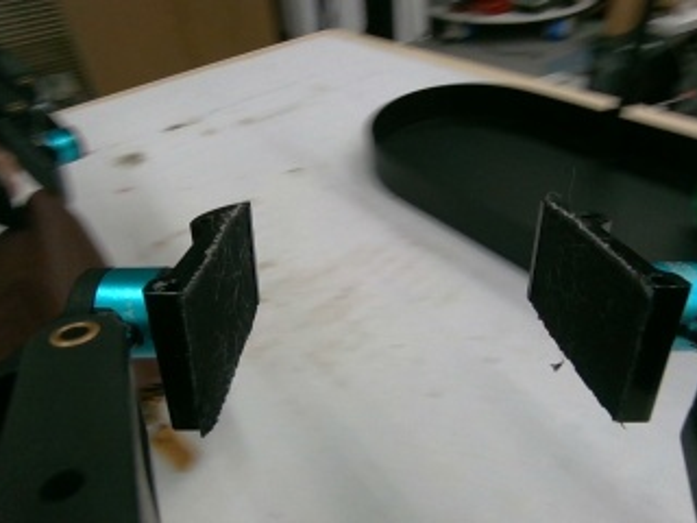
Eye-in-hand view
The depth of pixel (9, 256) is 18.3 cm.
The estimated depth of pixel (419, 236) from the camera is 29.3 cm.
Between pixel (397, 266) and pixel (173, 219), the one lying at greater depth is pixel (173, 219).
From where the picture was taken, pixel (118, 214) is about 34.7 cm away.
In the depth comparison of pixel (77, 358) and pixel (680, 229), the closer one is pixel (77, 358).
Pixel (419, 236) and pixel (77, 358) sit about 24.5 cm from each other.
